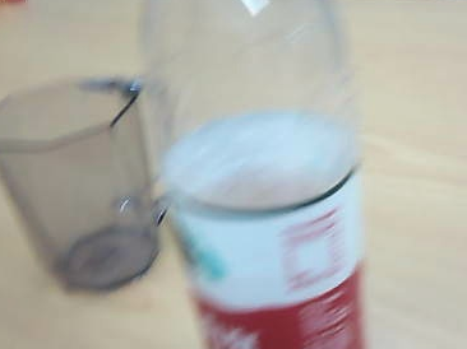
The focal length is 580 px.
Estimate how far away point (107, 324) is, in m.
0.305
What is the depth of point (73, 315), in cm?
31.3
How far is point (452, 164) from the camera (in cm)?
40.1
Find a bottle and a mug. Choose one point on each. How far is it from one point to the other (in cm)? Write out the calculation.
Bottle: at (258, 189), depth ≈ 16.3 cm
Mug: at (81, 181), depth ≈ 28.3 cm
Difference in the image plane ≈ 8.7 cm
Depth difference = 28.3 - 16.3 = 12.0 cm
Total distance = sqrt(difference in the image plane^2 + depth difference^2) = sqrt(8.7^2 + 12.0^2) = 14.8 cm
